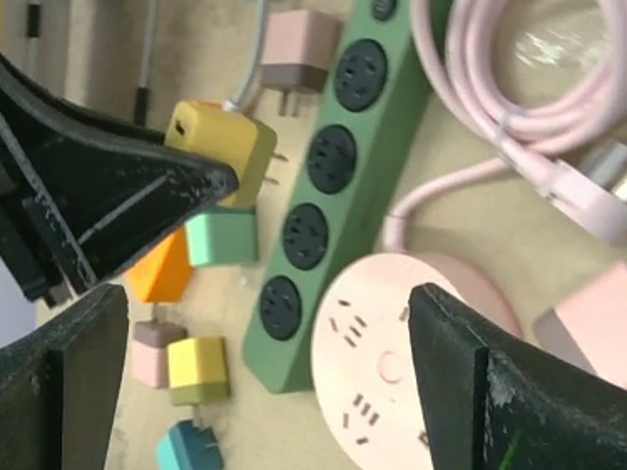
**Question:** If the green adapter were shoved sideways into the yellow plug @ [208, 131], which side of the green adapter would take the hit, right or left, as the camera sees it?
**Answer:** Left.

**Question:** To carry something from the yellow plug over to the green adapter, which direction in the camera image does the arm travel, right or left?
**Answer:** Right.

